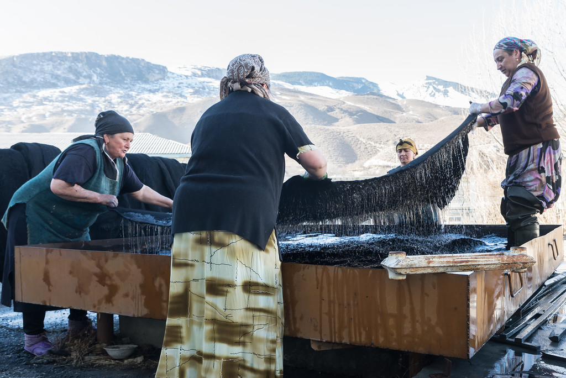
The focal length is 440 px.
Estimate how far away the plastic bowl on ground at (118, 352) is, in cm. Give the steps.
Opposite edges: (104, 347), (137, 346)
Real span ≈ 21.8 cm
Span in pixels = √((137 − 104)² + (347 − 346)²) = 33 px
Distance from the camera = focal length × real span / span in pixels = 440 × 21.8 / 33 = 290.7 cm
